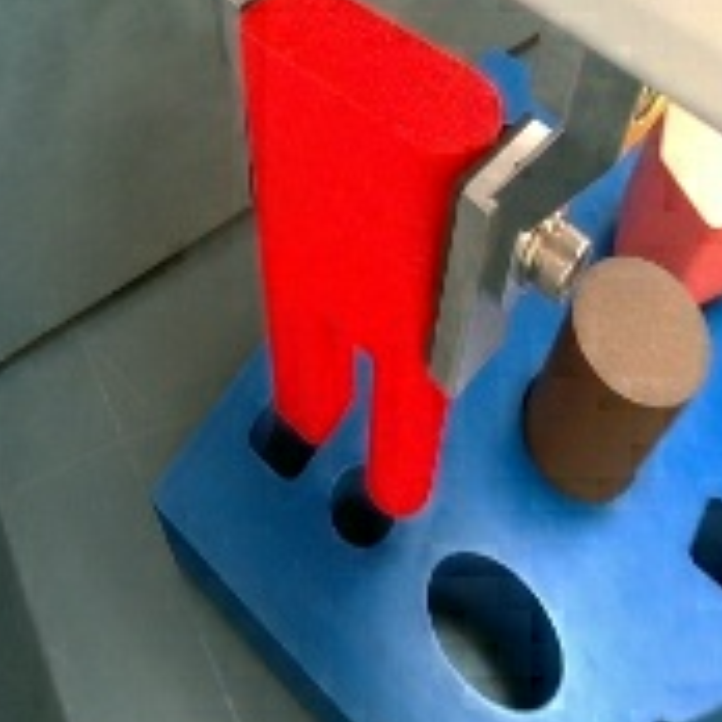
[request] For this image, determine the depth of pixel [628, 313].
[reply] 19.7cm
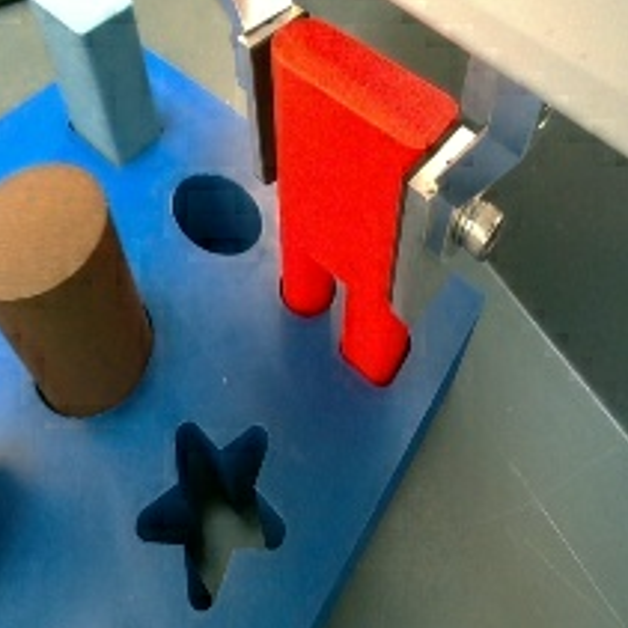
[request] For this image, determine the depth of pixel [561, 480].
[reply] 20.4cm
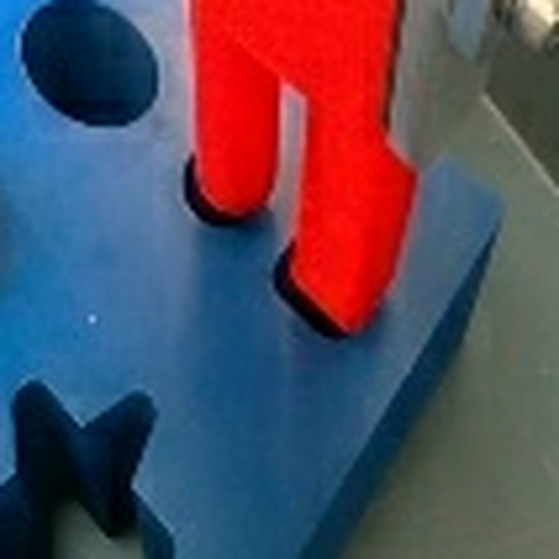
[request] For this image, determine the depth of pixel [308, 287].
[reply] 18.6cm
